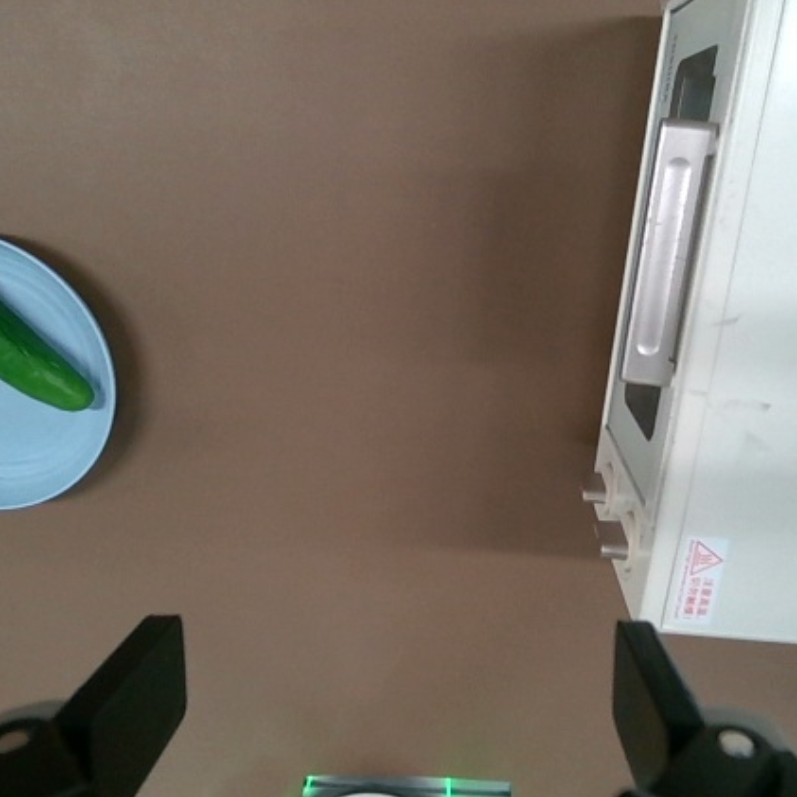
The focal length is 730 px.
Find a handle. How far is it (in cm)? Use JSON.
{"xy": [684, 141], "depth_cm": 34.8}
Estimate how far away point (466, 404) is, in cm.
58.7
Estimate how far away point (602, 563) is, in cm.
62.9
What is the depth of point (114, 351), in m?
0.571
